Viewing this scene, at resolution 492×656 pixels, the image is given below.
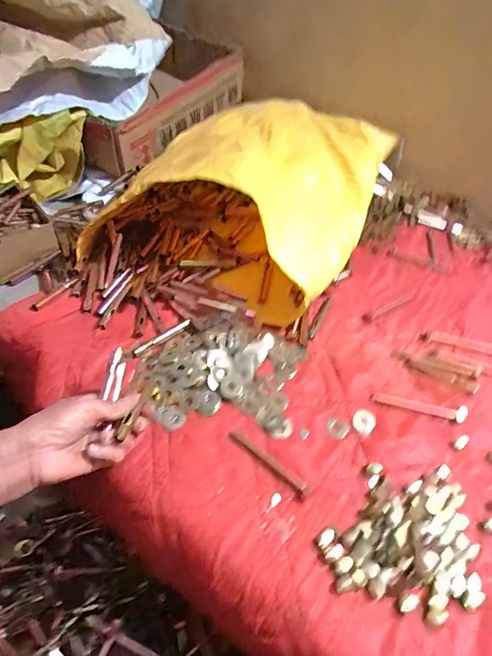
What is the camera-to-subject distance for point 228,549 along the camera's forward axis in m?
0.371

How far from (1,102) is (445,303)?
2.559ft

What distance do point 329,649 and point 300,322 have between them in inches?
14.12

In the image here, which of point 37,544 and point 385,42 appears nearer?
point 37,544

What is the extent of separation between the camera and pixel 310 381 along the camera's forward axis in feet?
1.654

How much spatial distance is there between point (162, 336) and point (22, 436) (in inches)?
8.54

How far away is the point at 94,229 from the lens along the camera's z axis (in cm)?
60.6

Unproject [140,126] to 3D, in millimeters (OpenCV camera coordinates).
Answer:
(-196, -377, 760)

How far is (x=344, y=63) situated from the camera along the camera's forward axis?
1380mm

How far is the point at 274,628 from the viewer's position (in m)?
0.337

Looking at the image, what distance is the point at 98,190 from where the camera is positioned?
2.564 ft

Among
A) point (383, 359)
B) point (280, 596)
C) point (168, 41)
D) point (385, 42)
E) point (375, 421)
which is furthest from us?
point (385, 42)

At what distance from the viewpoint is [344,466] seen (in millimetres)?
431

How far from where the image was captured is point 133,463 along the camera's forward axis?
0.420 meters

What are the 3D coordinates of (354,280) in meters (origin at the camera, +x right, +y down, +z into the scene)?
(0.173, -0.076, 0.648)

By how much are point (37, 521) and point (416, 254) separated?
859mm

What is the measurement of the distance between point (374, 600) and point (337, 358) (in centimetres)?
27.0

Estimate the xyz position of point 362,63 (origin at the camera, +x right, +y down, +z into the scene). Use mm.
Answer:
(396, -901, 1383)

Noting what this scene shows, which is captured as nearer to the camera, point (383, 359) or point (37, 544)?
point (383, 359)

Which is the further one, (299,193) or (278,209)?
(299,193)

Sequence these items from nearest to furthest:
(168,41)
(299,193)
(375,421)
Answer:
1. (375,421)
2. (299,193)
3. (168,41)

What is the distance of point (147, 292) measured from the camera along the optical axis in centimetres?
58.1

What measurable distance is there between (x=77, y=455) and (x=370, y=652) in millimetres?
298
